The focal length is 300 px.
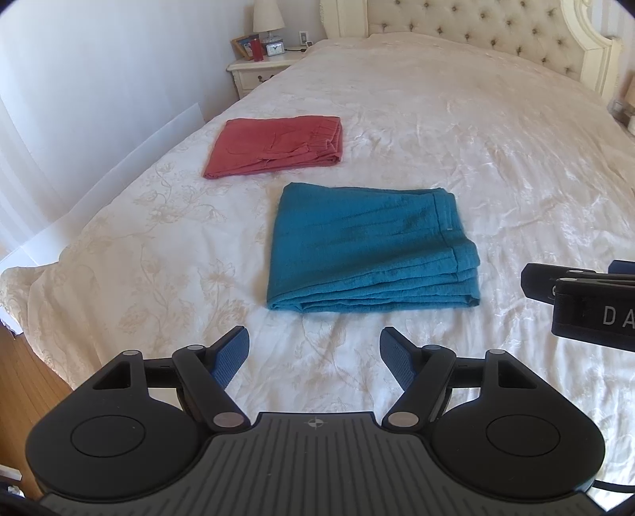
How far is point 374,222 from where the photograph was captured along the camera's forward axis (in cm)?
46.0

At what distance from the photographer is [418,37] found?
3.694 ft

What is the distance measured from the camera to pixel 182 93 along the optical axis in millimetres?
1276

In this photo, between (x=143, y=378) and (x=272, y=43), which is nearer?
(x=143, y=378)

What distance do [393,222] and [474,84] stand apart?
934 mm

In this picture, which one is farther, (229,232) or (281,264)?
(229,232)

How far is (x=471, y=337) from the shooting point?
0.354 m

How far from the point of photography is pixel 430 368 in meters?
0.085

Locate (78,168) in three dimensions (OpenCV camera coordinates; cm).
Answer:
(-99.3, -41.2, 88.5)

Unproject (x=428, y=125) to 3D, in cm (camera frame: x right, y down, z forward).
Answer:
(30.2, -38.1, 68.7)

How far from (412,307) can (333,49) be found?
1361 mm

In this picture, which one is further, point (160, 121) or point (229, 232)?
point (160, 121)

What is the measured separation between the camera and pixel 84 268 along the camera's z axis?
430 millimetres

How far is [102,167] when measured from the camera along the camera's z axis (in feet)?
3.294

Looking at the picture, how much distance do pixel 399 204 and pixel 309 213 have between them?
0.149 metres

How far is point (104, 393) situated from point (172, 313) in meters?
0.389

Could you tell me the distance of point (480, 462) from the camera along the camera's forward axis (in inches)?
1.70
